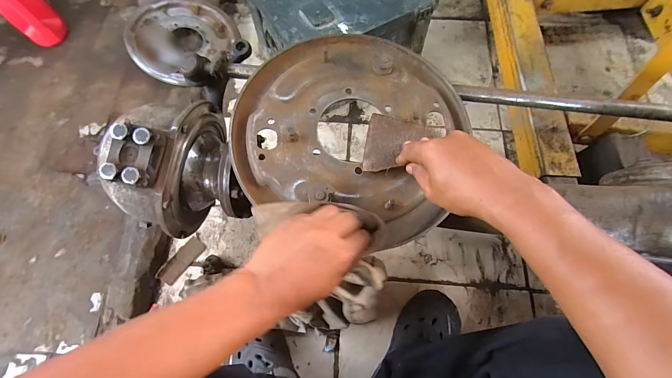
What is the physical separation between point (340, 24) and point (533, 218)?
585 millimetres

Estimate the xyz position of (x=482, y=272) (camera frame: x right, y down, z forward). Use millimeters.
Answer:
(320, 182, 674)

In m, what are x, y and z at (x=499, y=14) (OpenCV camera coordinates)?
(0.401, -0.428, 0.756)

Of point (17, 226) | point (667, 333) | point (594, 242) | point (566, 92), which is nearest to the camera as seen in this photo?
point (667, 333)

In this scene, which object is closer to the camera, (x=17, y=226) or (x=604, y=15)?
(x=17, y=226)

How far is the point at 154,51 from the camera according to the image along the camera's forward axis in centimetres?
83.9

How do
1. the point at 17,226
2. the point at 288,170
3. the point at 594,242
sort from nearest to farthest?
the point at 594,242, the point at 288,170, the point at 17,226

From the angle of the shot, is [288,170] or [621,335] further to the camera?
[288,170]

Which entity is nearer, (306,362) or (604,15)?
(306,362)

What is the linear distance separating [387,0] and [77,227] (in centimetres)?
87.3

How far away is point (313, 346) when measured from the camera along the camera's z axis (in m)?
0.626

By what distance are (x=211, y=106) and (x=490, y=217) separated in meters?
0.389

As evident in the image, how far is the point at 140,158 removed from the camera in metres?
0.343

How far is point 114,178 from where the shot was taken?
33.5 centimetres

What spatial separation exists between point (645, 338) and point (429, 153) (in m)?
0.193

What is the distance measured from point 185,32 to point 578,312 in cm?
104.0

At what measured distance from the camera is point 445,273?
2.234ft

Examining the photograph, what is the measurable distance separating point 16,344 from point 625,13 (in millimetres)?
1692

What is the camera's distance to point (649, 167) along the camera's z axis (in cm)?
37.6

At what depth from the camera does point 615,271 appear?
208 millimetres

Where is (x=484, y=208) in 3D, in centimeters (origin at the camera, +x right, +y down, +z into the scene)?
(12.3, 1.6, 25.6)

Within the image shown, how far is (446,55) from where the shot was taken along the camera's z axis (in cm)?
88.7

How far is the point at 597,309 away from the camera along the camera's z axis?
0.208 metres
